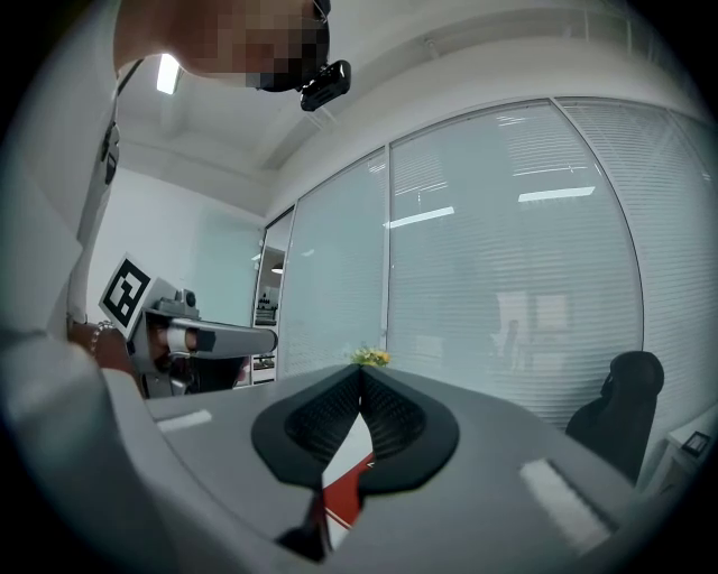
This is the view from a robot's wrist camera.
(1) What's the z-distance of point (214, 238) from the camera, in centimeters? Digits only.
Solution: 173.6
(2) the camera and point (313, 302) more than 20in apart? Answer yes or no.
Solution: yes
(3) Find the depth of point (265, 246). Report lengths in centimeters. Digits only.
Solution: 225.4
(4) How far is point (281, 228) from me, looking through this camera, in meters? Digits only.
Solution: 2.230
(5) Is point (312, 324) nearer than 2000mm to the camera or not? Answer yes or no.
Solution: yes
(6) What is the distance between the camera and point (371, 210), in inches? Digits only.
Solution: 37.9
